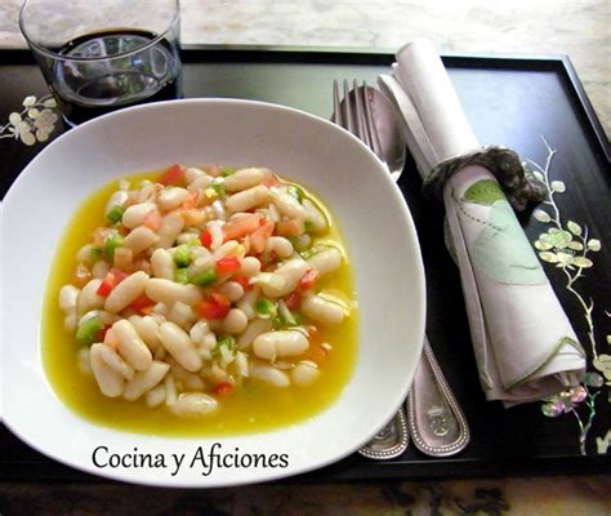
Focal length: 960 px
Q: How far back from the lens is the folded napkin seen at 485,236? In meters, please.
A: 0.456 meters
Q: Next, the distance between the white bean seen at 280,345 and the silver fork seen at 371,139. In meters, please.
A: 0.137 meters
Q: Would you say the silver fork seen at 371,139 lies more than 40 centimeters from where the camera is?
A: yes
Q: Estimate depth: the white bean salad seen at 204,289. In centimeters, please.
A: 43.1 centimeters
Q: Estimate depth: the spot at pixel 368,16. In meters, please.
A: 0.636 meters
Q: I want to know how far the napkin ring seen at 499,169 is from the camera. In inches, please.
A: 19.0 inches
